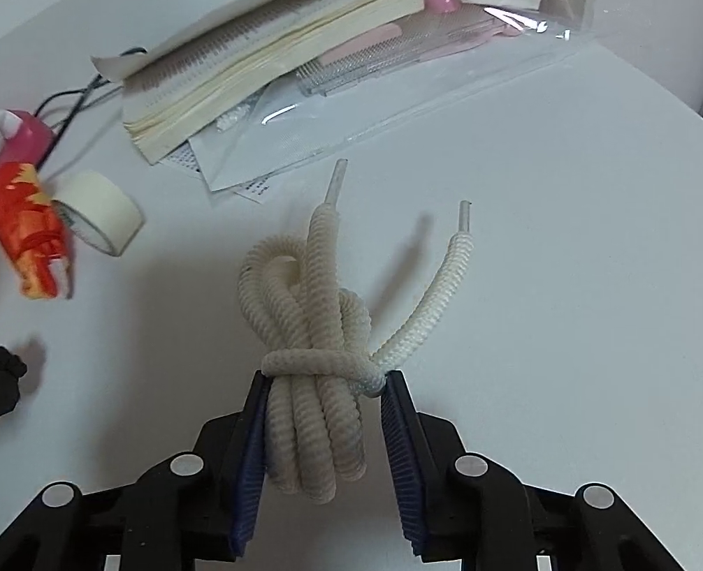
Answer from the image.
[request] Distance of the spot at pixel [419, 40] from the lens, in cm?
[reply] Approx. 24.5 cm.
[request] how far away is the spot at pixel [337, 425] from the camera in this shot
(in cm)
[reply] Approx. 10.1 cm.
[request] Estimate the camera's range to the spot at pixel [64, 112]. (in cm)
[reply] Approx. 29.0 cm.
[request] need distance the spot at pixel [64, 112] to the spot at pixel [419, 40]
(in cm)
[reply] Approx. 29.5 cm.
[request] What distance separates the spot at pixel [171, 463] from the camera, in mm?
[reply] Approx. 76 mm.
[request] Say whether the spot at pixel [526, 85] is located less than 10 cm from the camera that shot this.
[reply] No.
